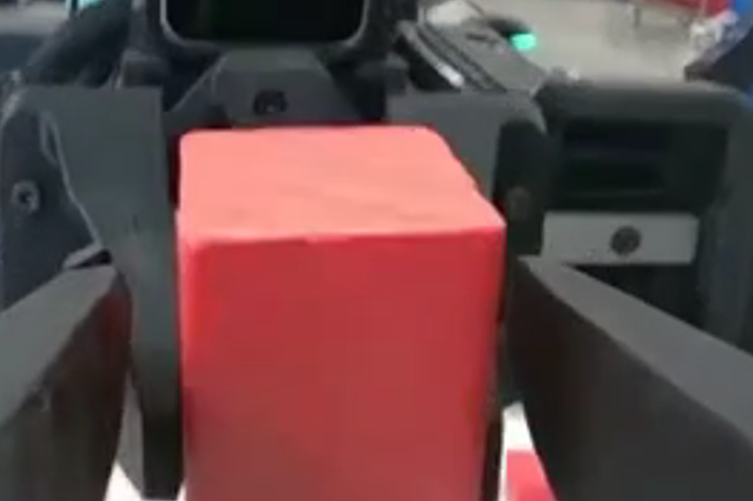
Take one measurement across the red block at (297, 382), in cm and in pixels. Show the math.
Real size ≈ 2.8 cm
Opposite edges: (184, 382), (488, 382)
Size in pixels = 488 - 184 = 304 px
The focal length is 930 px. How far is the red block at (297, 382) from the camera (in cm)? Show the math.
Depth = focal length × real size / size in pixels = 930 × 2.8 / 304 = 8.6 cm
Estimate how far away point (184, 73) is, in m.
0.19
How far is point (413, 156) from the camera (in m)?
0.10
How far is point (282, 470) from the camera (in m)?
0.09
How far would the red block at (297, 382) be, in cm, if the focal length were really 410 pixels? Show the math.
Depth = focal length × real size / size in pixels = 410 × 2.8 / 304 = 3.8 cm
